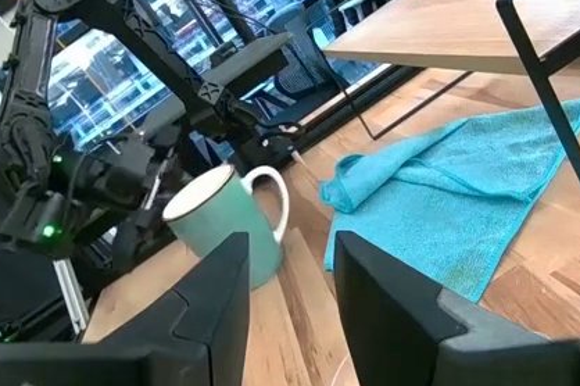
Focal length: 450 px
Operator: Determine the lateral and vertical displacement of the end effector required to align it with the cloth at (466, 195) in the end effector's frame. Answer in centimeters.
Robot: 18.4 right, 10.7 down
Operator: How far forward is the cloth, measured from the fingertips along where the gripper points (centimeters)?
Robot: 28.0
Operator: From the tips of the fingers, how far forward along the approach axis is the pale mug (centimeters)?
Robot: 34.1
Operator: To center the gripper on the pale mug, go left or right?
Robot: left
